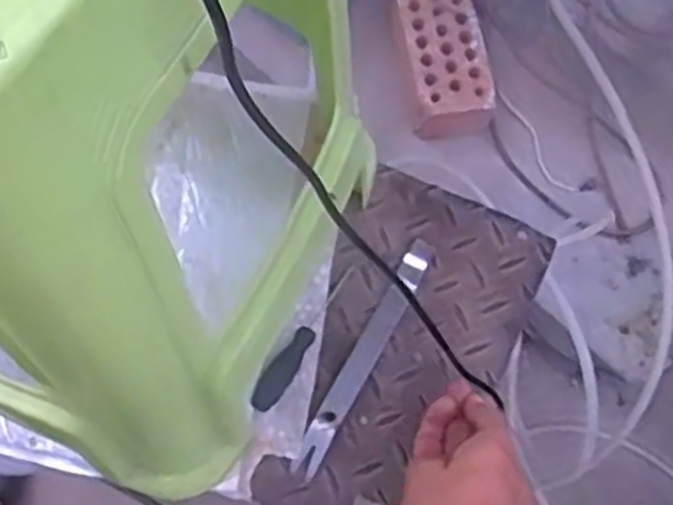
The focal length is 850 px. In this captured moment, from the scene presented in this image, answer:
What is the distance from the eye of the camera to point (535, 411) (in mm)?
1330

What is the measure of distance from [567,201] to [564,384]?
30.7cm

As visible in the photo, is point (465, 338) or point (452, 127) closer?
point (465, 338)

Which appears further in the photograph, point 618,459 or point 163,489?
point 618,459

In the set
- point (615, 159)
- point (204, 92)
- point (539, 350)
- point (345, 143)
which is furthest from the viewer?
point (539, 350)

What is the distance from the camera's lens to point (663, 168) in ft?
3.880

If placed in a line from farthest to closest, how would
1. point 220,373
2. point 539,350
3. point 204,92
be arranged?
point 539,350, point 204,92, point 220,373

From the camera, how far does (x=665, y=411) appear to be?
1.375 m

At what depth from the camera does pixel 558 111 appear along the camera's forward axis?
1254mm

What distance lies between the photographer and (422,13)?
4.051 feet

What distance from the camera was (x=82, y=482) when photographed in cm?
130.4

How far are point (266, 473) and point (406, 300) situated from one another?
182 millimetres

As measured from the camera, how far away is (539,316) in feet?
3.907

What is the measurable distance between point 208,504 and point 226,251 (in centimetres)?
69.7

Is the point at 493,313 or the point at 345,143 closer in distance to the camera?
the point at 345,143

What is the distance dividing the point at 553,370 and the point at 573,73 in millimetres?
462

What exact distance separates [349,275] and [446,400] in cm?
15.1

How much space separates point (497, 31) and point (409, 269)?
2.145ft

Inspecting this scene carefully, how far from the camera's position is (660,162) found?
1.185 m

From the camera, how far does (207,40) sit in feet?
1.166

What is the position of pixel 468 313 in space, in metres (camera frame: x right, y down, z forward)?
(0.110, 0.051, 0.721)

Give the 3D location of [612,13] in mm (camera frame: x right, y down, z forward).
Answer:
(370, -320, 1189)

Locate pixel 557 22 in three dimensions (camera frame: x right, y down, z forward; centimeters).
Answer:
(30.2, -31.5, 120.8)
